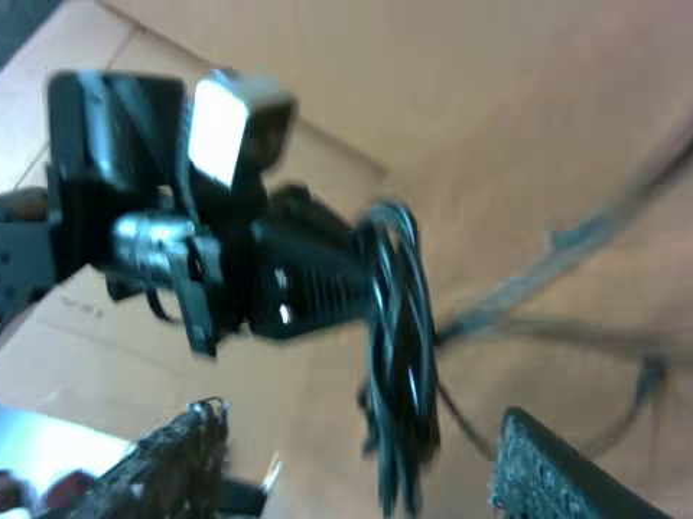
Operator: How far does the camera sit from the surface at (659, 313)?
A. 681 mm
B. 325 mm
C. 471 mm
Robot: B.
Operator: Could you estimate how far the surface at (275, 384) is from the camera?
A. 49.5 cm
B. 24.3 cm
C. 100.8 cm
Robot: C.
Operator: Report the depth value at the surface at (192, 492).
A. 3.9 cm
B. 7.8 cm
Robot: B.
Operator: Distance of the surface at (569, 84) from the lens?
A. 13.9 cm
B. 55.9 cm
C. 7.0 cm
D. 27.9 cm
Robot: B.
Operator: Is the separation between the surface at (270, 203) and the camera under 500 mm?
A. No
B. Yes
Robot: B.
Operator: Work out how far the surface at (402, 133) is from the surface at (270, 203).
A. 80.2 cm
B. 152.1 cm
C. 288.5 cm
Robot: A.
